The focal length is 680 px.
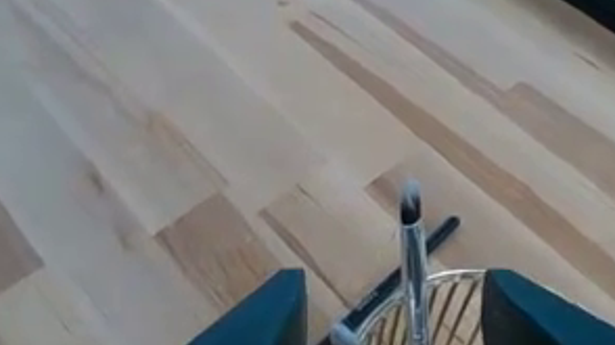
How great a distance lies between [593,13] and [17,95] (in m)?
0.328

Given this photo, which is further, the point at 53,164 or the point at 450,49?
the point at 450,49

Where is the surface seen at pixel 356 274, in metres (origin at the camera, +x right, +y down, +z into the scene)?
(0.022, 0.046, 0.302)

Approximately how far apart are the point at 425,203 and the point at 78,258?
162 millimetres

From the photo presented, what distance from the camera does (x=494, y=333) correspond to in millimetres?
97

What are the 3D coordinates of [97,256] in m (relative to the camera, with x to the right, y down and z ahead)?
(-0.095, 0.038, 0.311)

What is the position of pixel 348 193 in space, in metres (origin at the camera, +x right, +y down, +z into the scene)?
(0.020, 0.010, 0.328)

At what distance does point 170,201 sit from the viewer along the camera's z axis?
32.7 centimetres

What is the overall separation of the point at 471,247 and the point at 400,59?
12.2 cm

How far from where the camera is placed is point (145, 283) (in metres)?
0.302

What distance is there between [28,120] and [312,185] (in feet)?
0.503

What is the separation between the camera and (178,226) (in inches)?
12.57

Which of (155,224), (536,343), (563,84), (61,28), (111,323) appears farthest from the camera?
(61,28)

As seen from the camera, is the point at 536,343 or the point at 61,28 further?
the point at 61,28

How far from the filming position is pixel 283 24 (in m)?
0.397

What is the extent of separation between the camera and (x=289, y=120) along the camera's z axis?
1.164 ft

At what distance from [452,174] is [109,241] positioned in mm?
166

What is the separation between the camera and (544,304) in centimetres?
8.9

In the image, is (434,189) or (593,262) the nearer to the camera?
(593,262)

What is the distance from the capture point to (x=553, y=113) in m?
0.354

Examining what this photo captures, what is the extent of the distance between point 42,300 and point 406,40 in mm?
233

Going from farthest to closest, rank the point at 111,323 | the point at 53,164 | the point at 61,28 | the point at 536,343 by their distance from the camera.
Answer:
the point at 61,28, the point at 53,164, the point at 111,323, the point at 536,343

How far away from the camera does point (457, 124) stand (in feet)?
1.150
